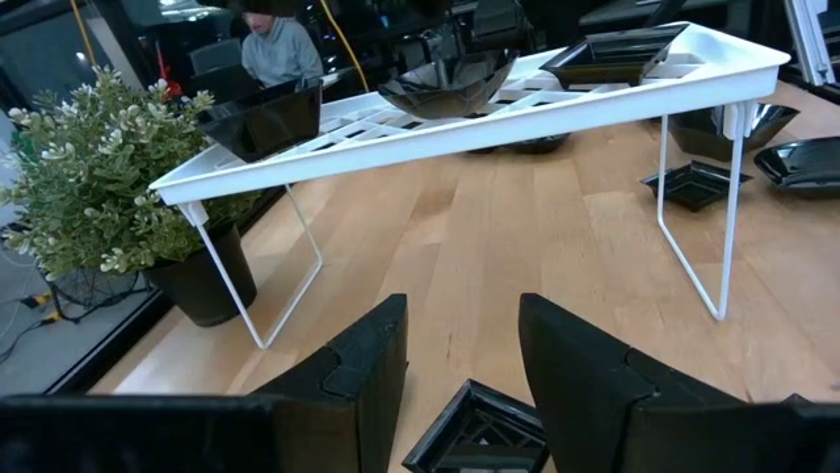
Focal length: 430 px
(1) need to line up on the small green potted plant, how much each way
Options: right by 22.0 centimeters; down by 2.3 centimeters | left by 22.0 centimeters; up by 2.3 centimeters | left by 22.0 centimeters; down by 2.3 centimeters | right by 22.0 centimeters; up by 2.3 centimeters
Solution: left by 22.0 centimeters; up by 2.3 centimeters
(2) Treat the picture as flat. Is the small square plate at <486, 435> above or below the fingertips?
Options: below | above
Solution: below
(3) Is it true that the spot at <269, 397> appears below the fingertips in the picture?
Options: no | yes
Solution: yes
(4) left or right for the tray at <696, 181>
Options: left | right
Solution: right
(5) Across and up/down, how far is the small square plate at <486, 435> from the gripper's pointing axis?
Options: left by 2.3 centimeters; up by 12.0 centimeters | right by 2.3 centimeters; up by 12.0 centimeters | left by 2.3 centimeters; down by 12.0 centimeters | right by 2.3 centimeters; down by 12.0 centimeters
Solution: right by 2.3 centimeters; down by 12.0 centimeters
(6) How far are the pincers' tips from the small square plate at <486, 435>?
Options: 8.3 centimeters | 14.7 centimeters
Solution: 14.7 centimeters
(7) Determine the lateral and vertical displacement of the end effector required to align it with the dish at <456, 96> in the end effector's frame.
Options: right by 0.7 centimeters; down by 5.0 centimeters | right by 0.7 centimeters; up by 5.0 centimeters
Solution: right by 0.7 centimeters; up by 5.0 centimeters
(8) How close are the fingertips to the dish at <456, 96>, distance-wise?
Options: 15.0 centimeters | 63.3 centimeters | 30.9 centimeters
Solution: 15.0 centimeters
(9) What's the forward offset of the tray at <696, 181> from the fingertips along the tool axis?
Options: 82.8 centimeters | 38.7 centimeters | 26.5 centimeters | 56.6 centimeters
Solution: 26.5 centimeters
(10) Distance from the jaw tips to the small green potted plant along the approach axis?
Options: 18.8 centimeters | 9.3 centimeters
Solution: 18.8 centimeters
